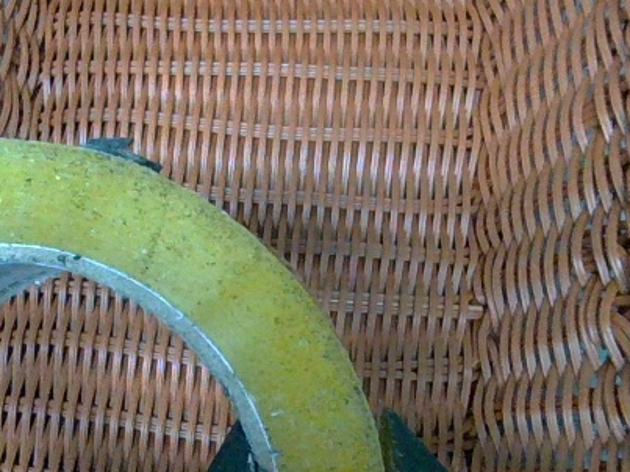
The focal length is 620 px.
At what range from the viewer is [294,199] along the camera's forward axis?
0.736ft

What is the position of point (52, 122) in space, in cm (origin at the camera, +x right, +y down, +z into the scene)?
(-9.9, -4.3, 23.0)

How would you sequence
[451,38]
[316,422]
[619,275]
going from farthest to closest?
[451,38] > [619,275] > [316,422]

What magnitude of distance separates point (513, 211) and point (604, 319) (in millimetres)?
49

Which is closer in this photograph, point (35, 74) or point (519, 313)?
point (519, 313)

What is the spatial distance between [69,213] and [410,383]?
15.4 cm

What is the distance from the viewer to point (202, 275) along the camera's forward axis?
0.082m

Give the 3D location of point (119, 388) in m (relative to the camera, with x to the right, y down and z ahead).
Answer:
(-0.065, 0.051, 0.200)

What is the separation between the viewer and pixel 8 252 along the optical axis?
0.257 ft

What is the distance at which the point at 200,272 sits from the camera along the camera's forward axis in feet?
0.269

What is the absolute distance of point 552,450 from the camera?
0.182m

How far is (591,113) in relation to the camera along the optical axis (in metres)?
0.198

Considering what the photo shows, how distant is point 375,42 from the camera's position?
0.246 metres

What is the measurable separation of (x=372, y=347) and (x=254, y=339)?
0.132 meters

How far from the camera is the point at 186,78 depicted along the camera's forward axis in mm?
238

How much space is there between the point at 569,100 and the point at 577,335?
7.4 centimetres

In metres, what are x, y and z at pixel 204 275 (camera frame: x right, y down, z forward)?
(-0.015, 0.005, 0.082)

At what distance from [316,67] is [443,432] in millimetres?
138

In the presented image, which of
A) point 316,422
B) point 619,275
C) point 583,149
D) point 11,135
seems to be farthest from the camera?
point 11,135

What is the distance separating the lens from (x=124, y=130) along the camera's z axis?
0.228 m

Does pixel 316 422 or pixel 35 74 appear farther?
pixel 35 74

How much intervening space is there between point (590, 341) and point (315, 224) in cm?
9.5
